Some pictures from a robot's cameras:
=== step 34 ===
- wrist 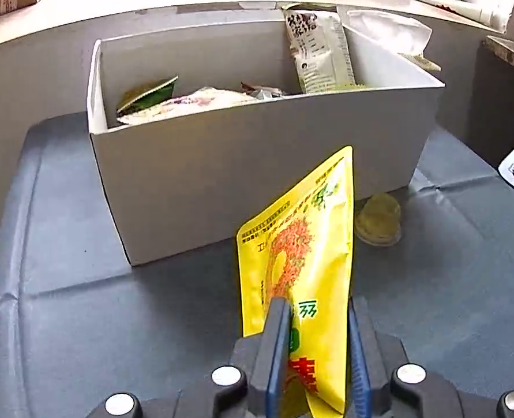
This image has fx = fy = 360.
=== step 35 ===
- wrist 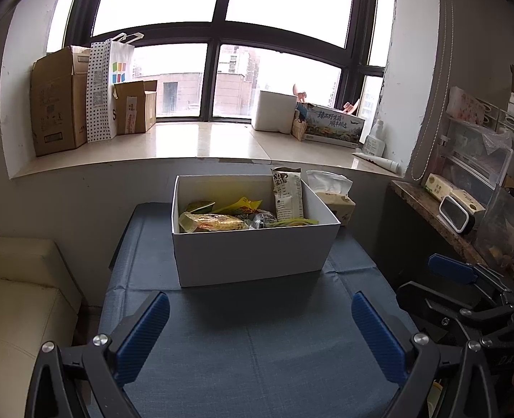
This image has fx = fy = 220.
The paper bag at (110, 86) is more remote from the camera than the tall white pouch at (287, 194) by 0.101 m.
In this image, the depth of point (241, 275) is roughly 0.378 m.
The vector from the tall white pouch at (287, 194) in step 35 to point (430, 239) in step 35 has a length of 1.078 m.
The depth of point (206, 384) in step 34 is 0.077 m.
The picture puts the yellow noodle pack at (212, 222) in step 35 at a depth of 0.377 m.
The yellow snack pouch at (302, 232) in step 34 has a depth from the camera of 0.137 m.
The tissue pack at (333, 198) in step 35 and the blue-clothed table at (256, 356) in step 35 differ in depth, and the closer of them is the blue-clothed table.
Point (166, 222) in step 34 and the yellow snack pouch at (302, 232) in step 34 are 0.142 m apart.
